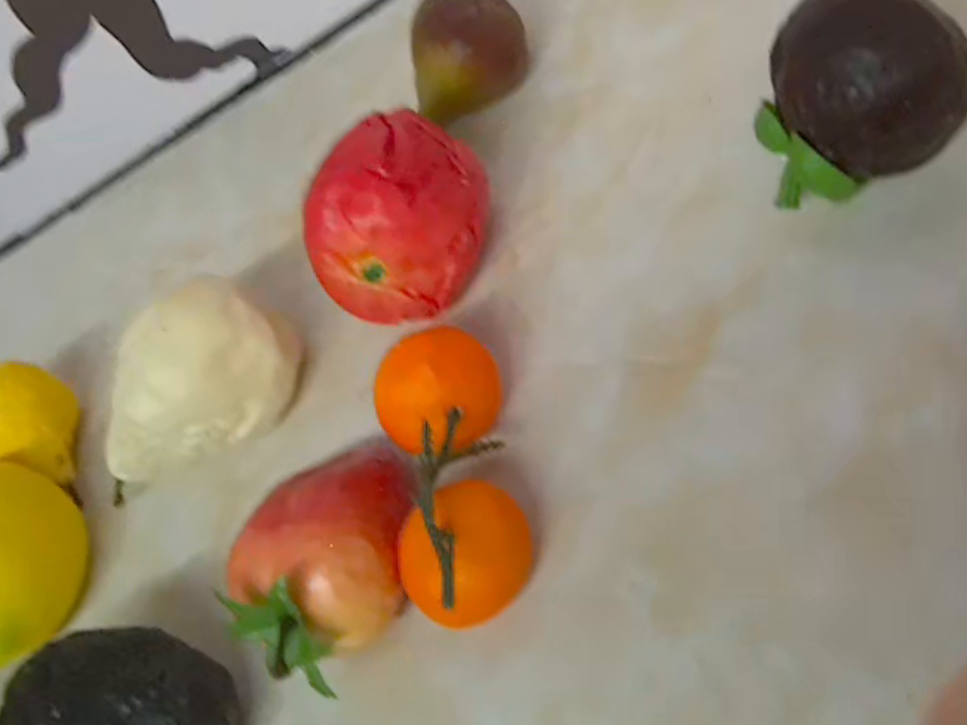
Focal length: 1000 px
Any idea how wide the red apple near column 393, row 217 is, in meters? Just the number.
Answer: 0.065
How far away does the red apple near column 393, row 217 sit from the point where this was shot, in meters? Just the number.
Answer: 0.353
